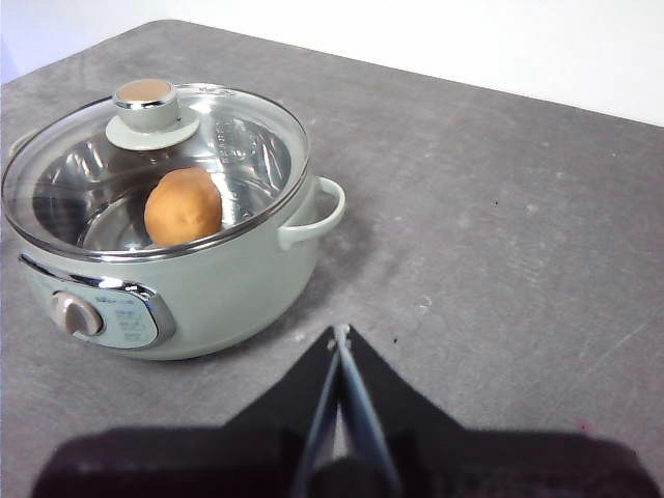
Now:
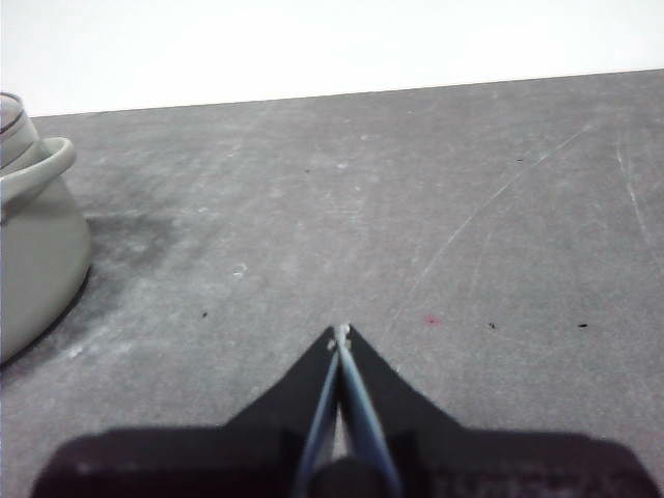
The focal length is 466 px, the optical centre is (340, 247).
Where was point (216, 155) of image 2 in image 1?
[413, 150]
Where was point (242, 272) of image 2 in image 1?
[427, 306]
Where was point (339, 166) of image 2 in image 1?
[529, 207]
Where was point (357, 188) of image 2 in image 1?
[542, 244]
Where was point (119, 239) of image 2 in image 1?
hidden
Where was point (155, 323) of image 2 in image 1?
hidden
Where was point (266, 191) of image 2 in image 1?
[455, 216]
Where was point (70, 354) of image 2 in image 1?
[295, 338]
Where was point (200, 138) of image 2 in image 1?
[400, 121]
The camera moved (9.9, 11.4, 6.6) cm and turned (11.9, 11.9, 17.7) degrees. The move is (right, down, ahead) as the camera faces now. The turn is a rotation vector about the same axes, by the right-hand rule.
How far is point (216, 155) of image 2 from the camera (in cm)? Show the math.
Match in image 1: (413, 150)
Lens distortion: small
Corrected for the turn = (413, 150) rotated by (-11.9, -11.9, -17.7) degrees = (299, 245)
Shift in y = 245 − 155 = 90 px
Pixels from centre = 245 − 247 = -2 px
Depth = (focal length × move down − pixels from centre × move ahead) / shift = (466 × 11.4 − (-2) × 6.6) / 90 = (5312.4 − (-13.2)) / 90 = 5325.6 / 90 = 59.2 cm
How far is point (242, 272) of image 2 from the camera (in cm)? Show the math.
Match in image 1: (427, 306)
Lens distortion: small
Corrected for the turn = (427, 306) rotated by (-11.9, -11.9, -17.7) degrees = (361, 389)
Shift in x = 361 − 242 = 119 px
Pixels from centre = 361 − 340 = 21 px
Depth = (focal length × move right − pixels from centre × move ahead) / shift = (466 × 9.9 − 21 × 6.6) / 119 = (4613.4 − 138.6) / 119 = 4474.8 / 119 = 37.6 cm
